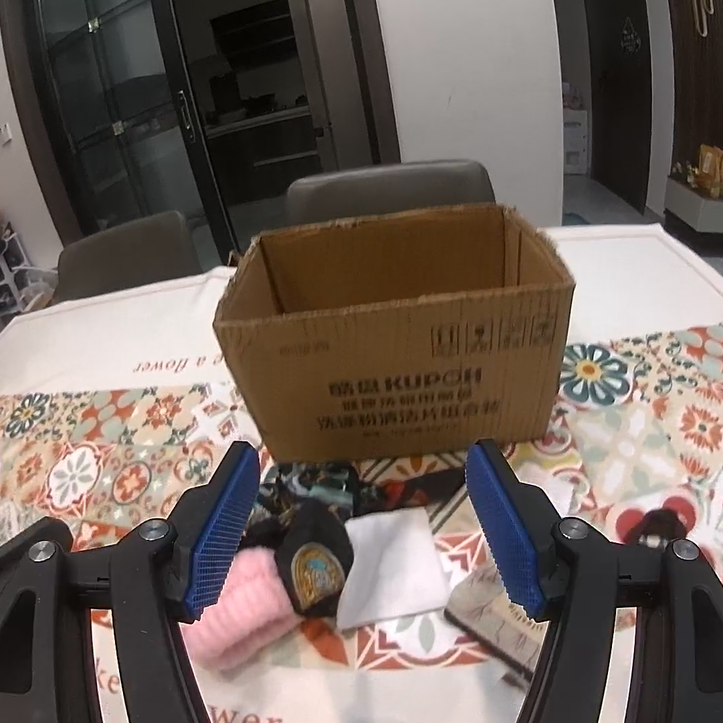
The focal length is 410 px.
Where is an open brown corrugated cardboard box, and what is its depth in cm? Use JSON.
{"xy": [396, 374], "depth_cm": 26.7}
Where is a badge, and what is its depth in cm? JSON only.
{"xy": [313, 561], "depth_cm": 21.8}
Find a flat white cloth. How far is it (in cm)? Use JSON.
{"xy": [390, 568], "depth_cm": 24.8}
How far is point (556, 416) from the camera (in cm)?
33.3
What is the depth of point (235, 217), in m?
3.167
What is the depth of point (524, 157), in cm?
127.1
